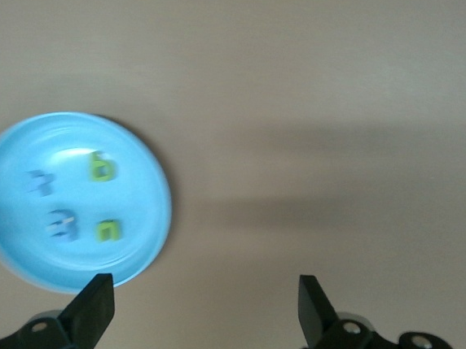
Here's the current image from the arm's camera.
Please tell me the depth of the blue plate located at [70, 201] as seen from the camera. Tell me briefly.
Depth: 346 millimetres.

In terms of distance to the camera, which is greater: the surface at [314, 324] or the surface at [194, 238]? Tell me briefly.
That's the surface at [194, 238].

Who is nearer to the camera, the surface at [305, 343] or the surface at [40, 129]? Tell me briefly.
I'd say the surface at [40, 129].

What's the z-distance of the surface at [428, 216] from the camera? Tell me briefly.
Estimated at 383 millimetres.

In this photo, does the surface at [205, 234] lie less than 200 millimetres from the point the shot was taken from?
No

